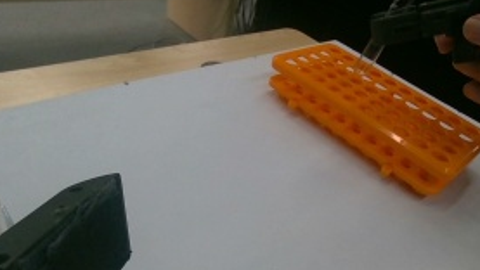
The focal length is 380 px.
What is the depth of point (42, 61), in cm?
159.1
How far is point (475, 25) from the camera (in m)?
0.287
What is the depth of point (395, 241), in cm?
33.4
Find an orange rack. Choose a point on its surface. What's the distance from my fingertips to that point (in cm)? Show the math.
Where the fingertips would meet: pixel (305, 186), depth ≈ 11.2 cm
Orange rack: pixel (382, 116), depth ≈ 39.7 cm
Ahead = object depth − fingertip depth = 39.7 − 11.2 = 28.5 cm
Right of the fingertips ≈ 10.7 cm
Down from the fingertips ≈ -6.9 cm
Total distance = √(ahead² + right² + down²) = √(28.5² + 10.7² + (-6.9)²) = 31.2 cm
